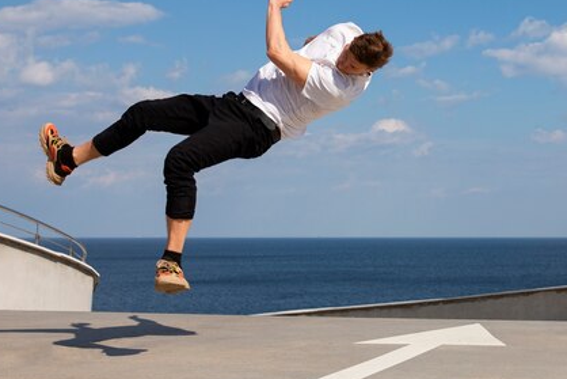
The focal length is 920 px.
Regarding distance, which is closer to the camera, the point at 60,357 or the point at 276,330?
the point at 60,357

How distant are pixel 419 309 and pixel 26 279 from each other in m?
8.23

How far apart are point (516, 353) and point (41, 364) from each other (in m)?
3.22

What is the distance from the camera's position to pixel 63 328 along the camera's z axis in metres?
8.63

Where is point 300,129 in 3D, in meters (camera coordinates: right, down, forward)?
(0.13, -0.44, 6.80)

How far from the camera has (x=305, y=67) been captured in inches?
248

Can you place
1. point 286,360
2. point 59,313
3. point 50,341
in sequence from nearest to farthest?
point 286,360, point 50,341, point 59,313

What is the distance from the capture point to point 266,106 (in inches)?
259

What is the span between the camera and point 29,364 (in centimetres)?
601

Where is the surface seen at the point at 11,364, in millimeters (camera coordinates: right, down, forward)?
(-1737, 1117, 6011)

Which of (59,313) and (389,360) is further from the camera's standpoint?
(59,313)

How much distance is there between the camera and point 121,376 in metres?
5.42

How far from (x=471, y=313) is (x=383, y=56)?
9721mm

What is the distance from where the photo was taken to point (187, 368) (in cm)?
570

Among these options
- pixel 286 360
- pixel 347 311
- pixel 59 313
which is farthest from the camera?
pixel 347 311

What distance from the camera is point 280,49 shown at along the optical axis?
6.16 metres

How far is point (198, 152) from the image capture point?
21.0ft

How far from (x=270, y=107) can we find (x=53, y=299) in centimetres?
1462

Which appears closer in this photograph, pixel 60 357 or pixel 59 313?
pixel 60 357

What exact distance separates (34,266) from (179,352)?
1341 centimetres

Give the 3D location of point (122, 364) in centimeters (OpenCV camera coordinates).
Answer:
(-102, 111, 595)

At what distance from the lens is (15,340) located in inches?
285

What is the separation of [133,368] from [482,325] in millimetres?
4314
